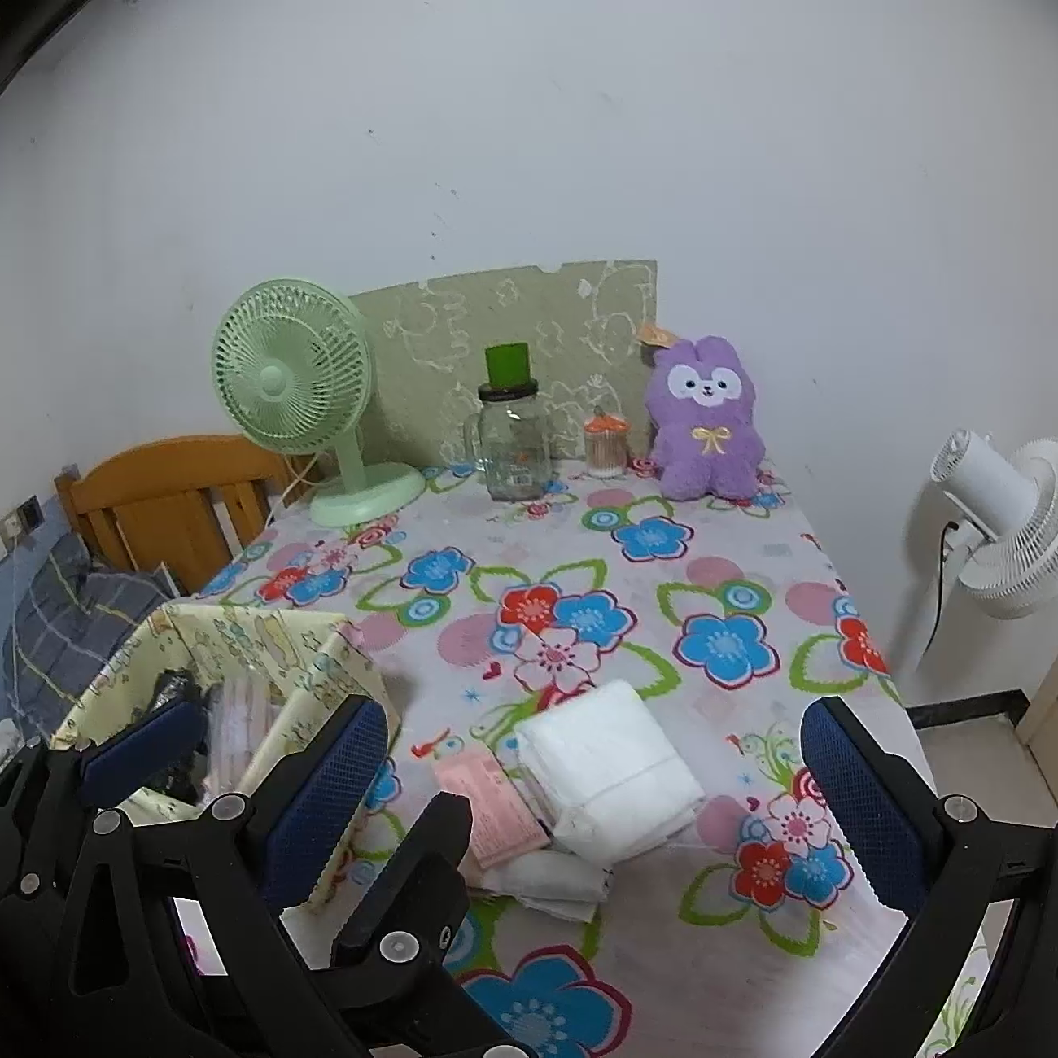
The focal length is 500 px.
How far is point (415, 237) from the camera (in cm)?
56.5
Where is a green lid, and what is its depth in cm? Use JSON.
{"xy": [509, 366], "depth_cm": 54.0}
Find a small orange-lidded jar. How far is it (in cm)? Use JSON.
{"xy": [605, 446], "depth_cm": 63.6}
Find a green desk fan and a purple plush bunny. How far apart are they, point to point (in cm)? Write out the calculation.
Green desk fan: pixel (294, 382), depth ≈ 45.3 cm
Purple plush bunny: pixel (702, 424), depth ≈ 56.5 cm
Difference across the image ≈ 45.6 cm
Depth difference = 56.5 - 45.3 = 11.2 cm
Total distance = sqrt(difference across the image^2 + depth difference^2) = sqrt(45.6^2 + 11.2^2) = 47.0 cm
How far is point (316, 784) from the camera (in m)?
0.075
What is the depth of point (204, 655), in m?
0.298
